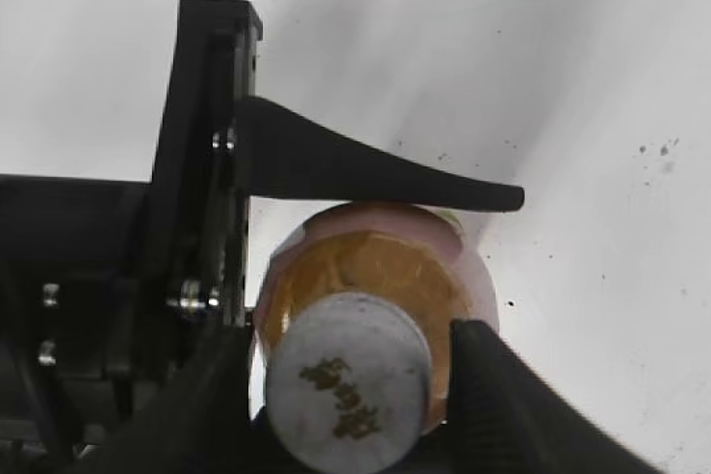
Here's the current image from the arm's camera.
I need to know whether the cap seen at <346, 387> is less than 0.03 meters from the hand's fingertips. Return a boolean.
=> true
